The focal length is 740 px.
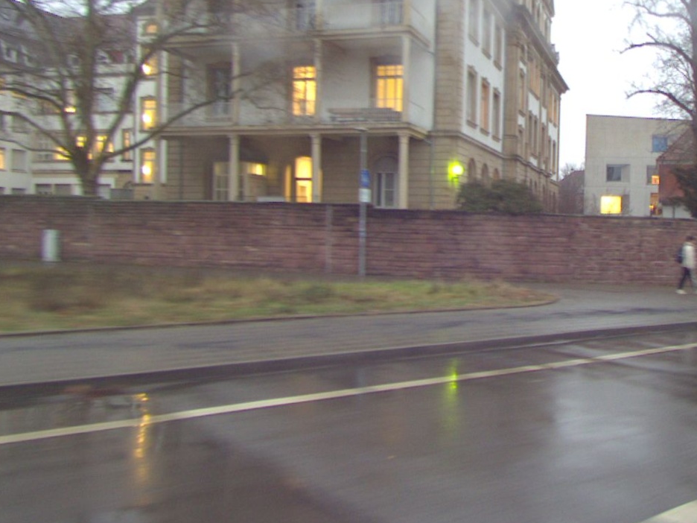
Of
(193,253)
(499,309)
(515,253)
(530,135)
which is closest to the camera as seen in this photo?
(499,309)

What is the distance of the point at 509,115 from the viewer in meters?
46.0

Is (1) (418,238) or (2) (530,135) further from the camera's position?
(2) (530,135)

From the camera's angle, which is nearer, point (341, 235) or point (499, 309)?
point (499, 309)

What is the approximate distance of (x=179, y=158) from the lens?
42192mm

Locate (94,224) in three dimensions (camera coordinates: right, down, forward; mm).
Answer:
(-8905, -1288, 28185)

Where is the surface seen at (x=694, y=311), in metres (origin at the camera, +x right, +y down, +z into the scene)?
(7.64, 1.07, 15.46)

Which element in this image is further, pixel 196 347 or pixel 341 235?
pixel 341 235

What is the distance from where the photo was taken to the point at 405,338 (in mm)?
10842

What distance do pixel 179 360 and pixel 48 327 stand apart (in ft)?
9.81

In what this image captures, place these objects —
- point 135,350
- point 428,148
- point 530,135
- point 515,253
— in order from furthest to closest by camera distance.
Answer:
point 530,135 > point 428,148 > point 515,253 > point 135,350

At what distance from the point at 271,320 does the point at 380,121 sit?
23.2 meters

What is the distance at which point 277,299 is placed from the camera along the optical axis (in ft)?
46.7

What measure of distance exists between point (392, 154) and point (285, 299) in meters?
24.1

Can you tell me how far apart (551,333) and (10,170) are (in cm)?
7152

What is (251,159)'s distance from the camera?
125 feet

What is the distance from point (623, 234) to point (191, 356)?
18421 millimetres

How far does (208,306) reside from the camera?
43.5 ft

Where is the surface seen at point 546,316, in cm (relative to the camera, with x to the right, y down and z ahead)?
(378, 101, 1378)

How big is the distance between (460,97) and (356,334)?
27.1 m

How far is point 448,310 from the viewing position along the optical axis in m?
14.2

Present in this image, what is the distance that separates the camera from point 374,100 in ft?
123

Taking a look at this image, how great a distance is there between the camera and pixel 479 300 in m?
15.8
